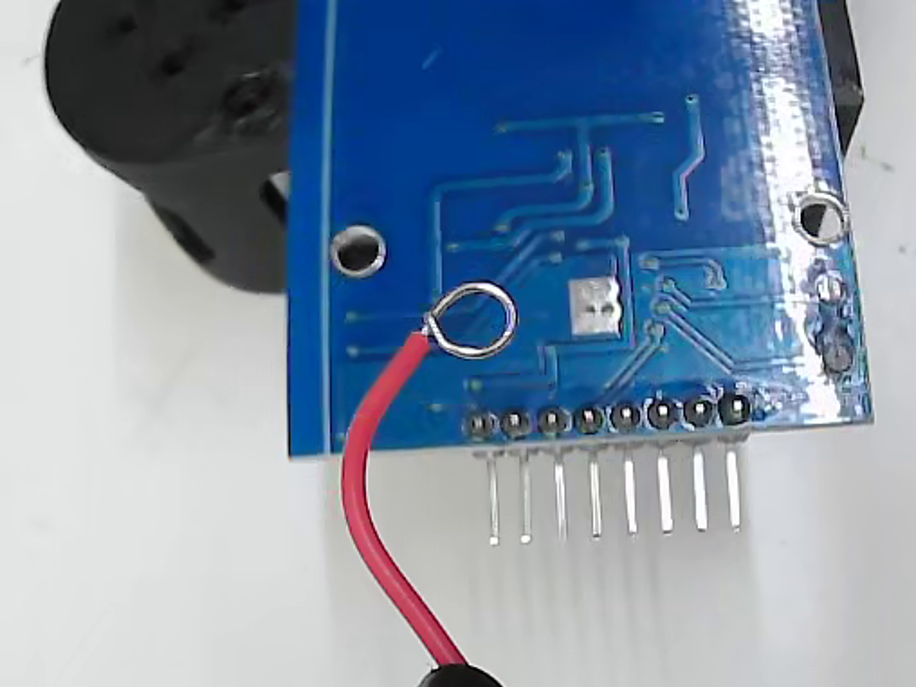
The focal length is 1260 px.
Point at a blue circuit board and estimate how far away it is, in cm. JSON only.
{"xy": [541, 110], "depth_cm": 19.1}
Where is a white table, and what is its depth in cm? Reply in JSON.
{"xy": [904, 684], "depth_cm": 24.8}
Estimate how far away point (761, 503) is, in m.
0.256
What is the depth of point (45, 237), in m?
0.275
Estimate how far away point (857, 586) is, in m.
0.252
